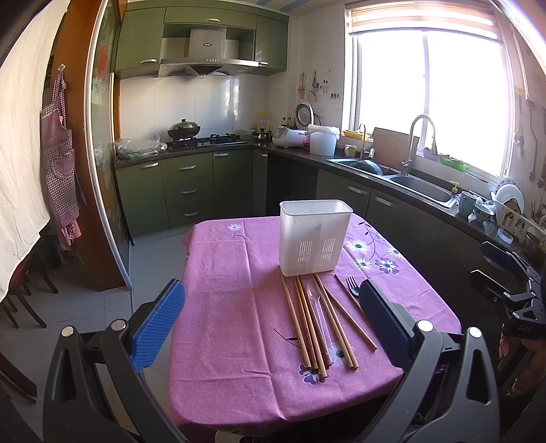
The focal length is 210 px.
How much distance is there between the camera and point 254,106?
2.259 m

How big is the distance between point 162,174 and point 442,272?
2.002m

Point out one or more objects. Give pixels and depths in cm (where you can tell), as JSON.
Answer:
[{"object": "black fork", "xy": [352, 289], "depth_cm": 41.9}, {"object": "purple tablecloth", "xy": [225, 306], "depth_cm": 37.6}, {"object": "clear plastic spoon", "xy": [315, 300]}, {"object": "white utensil holder", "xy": [314, 237], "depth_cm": 41.3}]

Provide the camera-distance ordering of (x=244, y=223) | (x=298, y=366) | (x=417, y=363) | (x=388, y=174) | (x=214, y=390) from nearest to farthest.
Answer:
(x=417, y=363) < (x=214, y=390) < (x=298, y=366) < (x=244, y=223) < (x=388, y=174)

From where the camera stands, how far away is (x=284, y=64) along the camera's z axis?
180.4 cm

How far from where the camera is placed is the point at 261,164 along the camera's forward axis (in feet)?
6.043

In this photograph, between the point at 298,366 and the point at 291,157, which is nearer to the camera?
the point at 298,366

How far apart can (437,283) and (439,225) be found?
0.892ft

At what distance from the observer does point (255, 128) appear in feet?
7.742

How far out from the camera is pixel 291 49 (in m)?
1.698

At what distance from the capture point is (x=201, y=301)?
1.253ft

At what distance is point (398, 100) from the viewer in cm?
120.9

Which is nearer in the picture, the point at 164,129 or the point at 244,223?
the point at 244,223

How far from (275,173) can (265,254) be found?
125.4cm

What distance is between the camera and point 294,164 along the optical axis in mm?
1447

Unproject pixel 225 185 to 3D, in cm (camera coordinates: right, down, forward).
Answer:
(-43.9, -35.8, 195.1)

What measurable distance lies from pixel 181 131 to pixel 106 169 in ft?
2.519

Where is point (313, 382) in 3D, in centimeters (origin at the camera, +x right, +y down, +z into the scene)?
(6.4, 23.9, 24.4)
